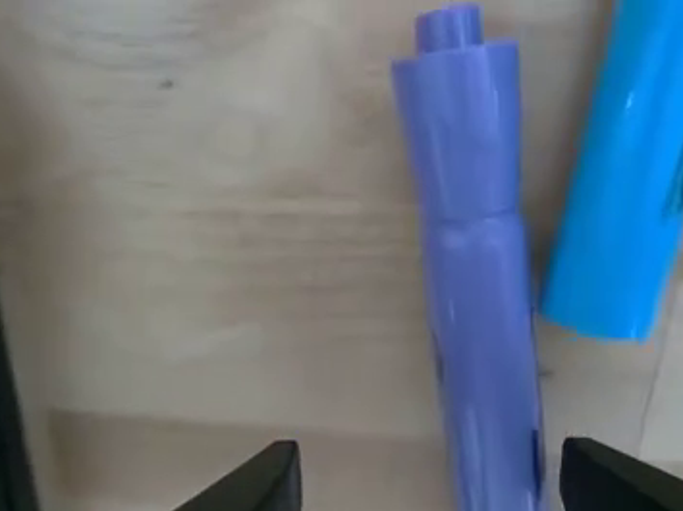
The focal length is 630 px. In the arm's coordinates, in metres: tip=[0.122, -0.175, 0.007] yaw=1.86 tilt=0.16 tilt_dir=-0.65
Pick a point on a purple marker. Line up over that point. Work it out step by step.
Purple marker: pixel (479, 423)
Going straight down, the gripper lands at: (427, 424)
Gap right in the picture ~ 0.009 m
Gap up in the picture ~ 0.011 m
Picture right, in the arm's axes = (cos(yaw), sin(yaw)) = (cos(1.86), sin(1.86)) = (-0.285, 0.958)
Picture up, in the arm's axes = (-sin(yaw), cos(yaw)) = (-0.958, -0.285)
Move = gap right * picture right + gap up * picture up = 0.009 * (-0.285, 0.958) + 0.011 * (-0.958, -0.285) = (-0.013, 0.005) m
Goal = tip + move = (0.122, -0.175) + (-0.013, 0.005) = (0.109, -0.170) m
Length of the move = sqrt((-0.013)**2 + 0.005**2) = 0.014 m
Lined up to begin with (within 0.02 m)? 0.014 < 0.02, so yes
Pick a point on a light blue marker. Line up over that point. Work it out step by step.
Light blue marker: pixel (647, 172)
Going straight down, the gripper lands at: (427, 424)
Gap right in the picture ~ 0.030 m
Gap up in the picture ~ 0.049 m
Picture right, in the arm's axes = (cos(yaw), sin(yaw)) = (cos(1.86), sin(1.86)) = (-0.285, 0.958)
Picture up, in the arm's axes = (-sin(yaw), cos(yaw)) = (-0.958, -0.285)
Move = gap right * picture right + gap up * picture up = 0.030 * (-0.285, 0.958) + 0.049 * (-0.958, -0.285) = (-0.055, 0.015) m
Goal = tip + move = (0.122, -0.175) + (-0.055, 0.015) = (0.067, -0.160) m
Length of the move = sqrt((-0.055)**2 + 0.015**2) = 0.057 m
Lined up to begin with (within 0.02 m)? 0.057 >= 0.02, so no
